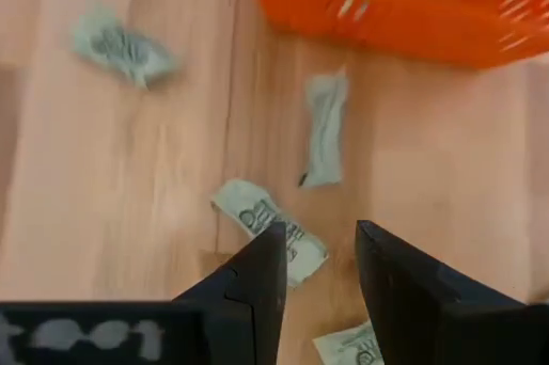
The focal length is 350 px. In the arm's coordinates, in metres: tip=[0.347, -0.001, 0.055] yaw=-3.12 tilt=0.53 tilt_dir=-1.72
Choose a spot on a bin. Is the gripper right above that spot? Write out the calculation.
Bin: pixel (428, 12)
Spot straight below the gripper: (301, 237)
Gap right in the image ~ 0.043 m
Gap up in the image ~ 0.085 m
Image right, in the arm's axes = (cos(yaw), sin(yaw)) = (cos(-3.12), sin(-3.12)) = (-1.000, -0.022)
Image up, in the arm's axes = (-sin(yaw), cos(yaw)) = (0.022, -1.000)
Move = gap right * image right + gap up * image up = 0.043 * (-1.000, -0.022) + 0.085 * (0.022, -1.000) = (-0.041, -0.086) m
New position = tip + move = (0.347, -0.001) + (-0.041, -0.086) = (0.306, -0.087) m
Distance to move = sqrt((-0.041)**2 + (-0.086)**2) = 0.095 m
Lined up (within 0.02 m)? 0.095 >= 0.02, so no
